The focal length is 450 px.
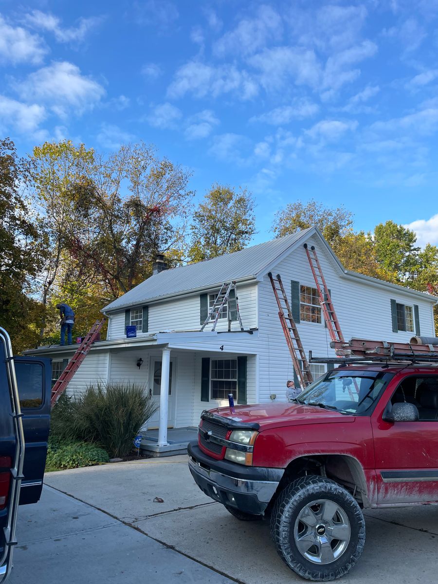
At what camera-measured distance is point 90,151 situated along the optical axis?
28031mm

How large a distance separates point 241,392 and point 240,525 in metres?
8.42

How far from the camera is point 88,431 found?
409 inches

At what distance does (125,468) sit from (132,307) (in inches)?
392

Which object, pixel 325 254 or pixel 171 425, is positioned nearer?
pixel 171 425

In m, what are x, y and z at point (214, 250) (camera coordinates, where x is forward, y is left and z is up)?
(34.12, 0.31, 3.12)

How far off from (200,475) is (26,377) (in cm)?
221

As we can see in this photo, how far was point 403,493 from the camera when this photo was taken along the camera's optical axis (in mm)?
4211

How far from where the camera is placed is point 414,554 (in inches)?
172

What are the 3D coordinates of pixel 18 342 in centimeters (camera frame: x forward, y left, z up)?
(2056, 915, -232)

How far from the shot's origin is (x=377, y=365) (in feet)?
16.2

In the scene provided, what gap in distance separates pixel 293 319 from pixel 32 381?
31.9 ft

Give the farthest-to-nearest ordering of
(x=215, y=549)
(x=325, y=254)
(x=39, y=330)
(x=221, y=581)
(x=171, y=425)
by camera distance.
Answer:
(x=39, y=330) → (x=325, y=254) → (x=171, y=425) → (x=215, y=549) → (x=221, y=581)

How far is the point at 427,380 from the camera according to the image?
487cm

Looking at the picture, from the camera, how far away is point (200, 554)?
14.1 ft

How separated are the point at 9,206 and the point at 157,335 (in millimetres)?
7818

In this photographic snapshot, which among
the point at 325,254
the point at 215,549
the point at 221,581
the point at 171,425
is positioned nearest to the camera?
the point at 221,581

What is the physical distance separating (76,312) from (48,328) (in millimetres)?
2676

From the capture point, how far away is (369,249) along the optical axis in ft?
121

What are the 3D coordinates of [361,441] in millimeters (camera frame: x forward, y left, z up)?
(4105, -1303, -1361)

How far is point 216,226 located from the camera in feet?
114

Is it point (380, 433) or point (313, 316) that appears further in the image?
point (313, 316)

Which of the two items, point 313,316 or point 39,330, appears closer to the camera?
point 313,316
